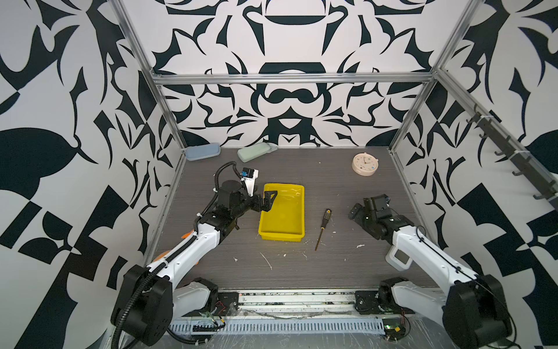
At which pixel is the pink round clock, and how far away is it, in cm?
(365, 164), 112.9 cm
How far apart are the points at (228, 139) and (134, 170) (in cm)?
49.9
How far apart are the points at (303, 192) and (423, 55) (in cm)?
74.2
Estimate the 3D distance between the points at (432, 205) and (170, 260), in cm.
102.9
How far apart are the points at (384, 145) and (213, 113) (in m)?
0.967
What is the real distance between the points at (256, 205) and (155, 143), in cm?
61.0
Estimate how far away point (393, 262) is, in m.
0.812
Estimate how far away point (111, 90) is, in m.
0.742
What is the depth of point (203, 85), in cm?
98.8
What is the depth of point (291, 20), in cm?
80.0
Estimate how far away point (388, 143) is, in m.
1.271
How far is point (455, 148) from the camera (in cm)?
84.3
